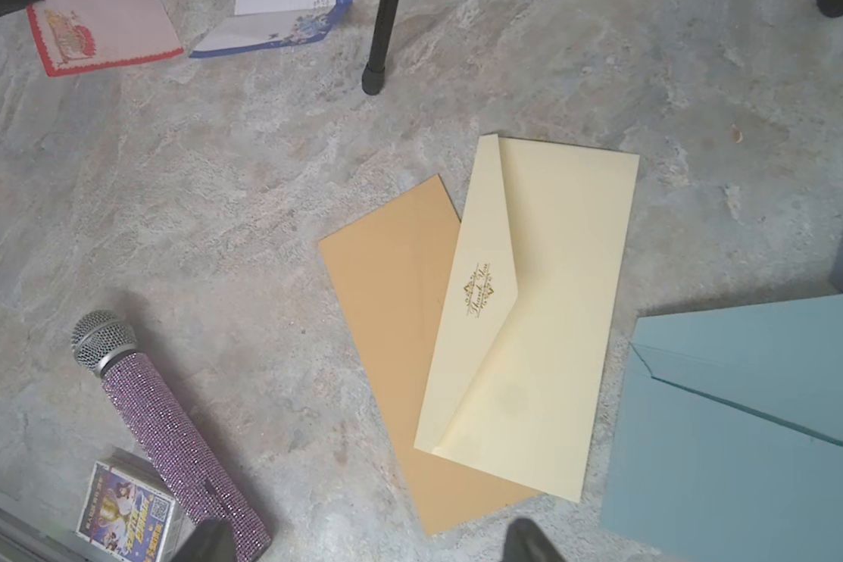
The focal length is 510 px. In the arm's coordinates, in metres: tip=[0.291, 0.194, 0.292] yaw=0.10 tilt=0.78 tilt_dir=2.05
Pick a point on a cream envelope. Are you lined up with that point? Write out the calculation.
Cream envelope: pixel (508, 409)
Spot straight below the gripper: (502, 429)
Offset right in the picture ≈ 0.004 m
Offset up in the picture ≈ 0.013 m
Picture right, in the arm's axes = (cos(yaw), sin(yaw)) = (cos(0.10), sin(0.10)) = (0.995, 0.100)
Picture up, in the arm's axes = (-sin(yaw), cos(yaw)) = (-0.100, 0.995)
Move = offset right × picture right + offset up × picture up = 0.004 × (0.995, 0.100) + 0.013 × (-0.100, 0.995) = (0.003, 0.013) m
Target = tip + move = (0.291, 0.194) + (0.003, 0.013) = (0.294, 0.207) m
Length of the move = √(0.003² + 0.013²) = 0.013 m
Lined up (within 0.02 m)? 0.013 < 0.02, so yes
